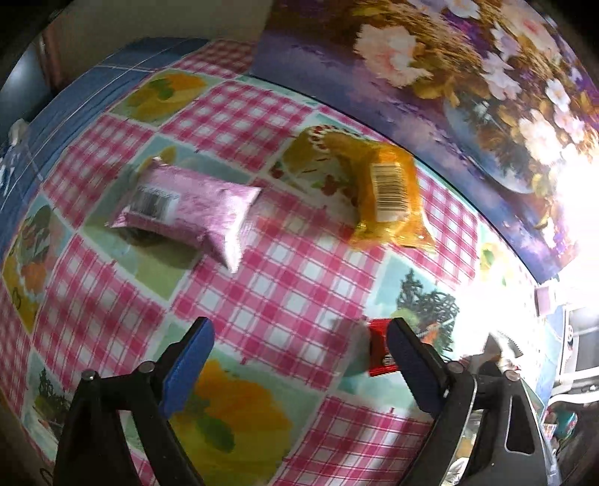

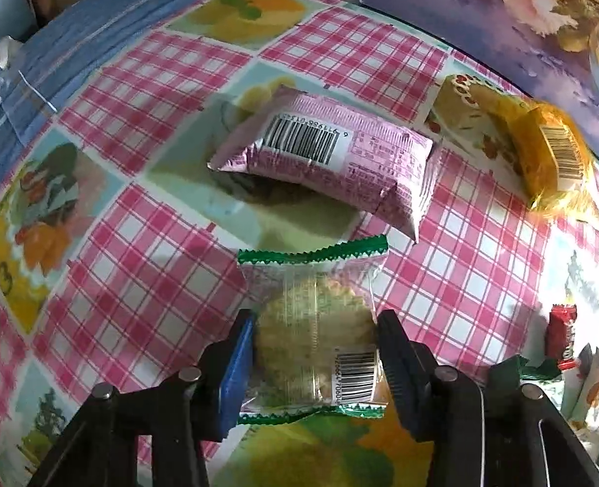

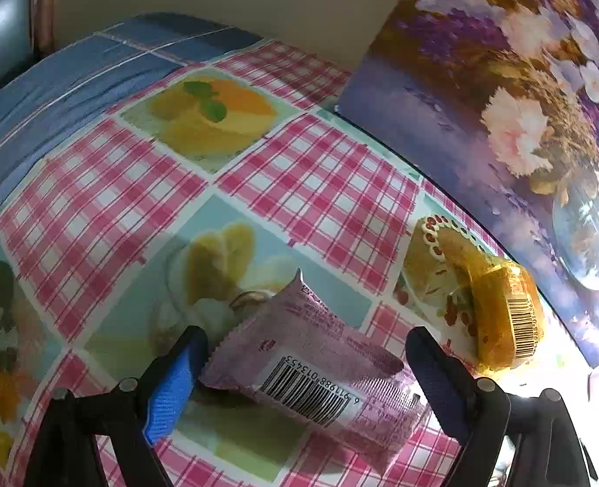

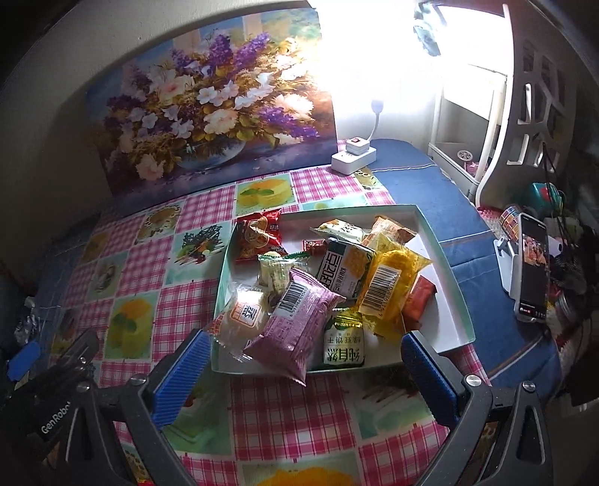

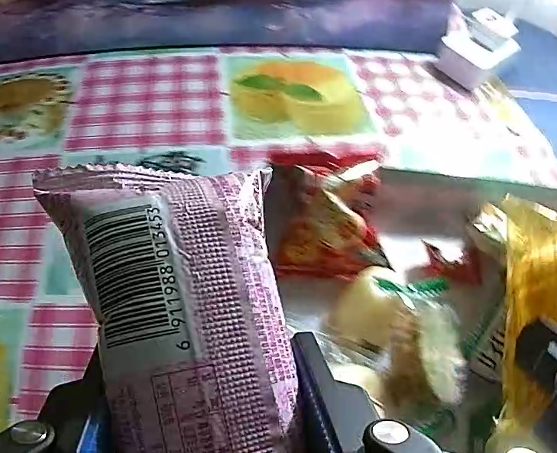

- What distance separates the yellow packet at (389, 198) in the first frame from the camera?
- The yellow packet at (389, 198) in the first frame sits about 5.7 in away.
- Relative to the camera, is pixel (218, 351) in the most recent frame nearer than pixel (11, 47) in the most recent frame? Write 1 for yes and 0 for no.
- 1
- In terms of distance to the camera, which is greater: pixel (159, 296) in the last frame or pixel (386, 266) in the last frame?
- Pixel (386, 266) in the last frame is more distant.
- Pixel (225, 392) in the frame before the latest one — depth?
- It's 8.5 in away.
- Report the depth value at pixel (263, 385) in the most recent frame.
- About 3.7 in.
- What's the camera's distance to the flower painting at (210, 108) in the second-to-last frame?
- About 14.7 in.
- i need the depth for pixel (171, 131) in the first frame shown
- It's roughly 6.9 in from the lens.
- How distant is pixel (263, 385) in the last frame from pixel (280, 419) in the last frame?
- About 0.3 in apart.
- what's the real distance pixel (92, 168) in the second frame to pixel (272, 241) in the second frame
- My estimate is 5.1 in.
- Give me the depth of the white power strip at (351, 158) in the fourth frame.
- The camera is 17.1 in from the white power strip at (351, 158) in the fourth frame.
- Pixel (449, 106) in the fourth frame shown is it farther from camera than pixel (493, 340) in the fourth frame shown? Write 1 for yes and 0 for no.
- 1
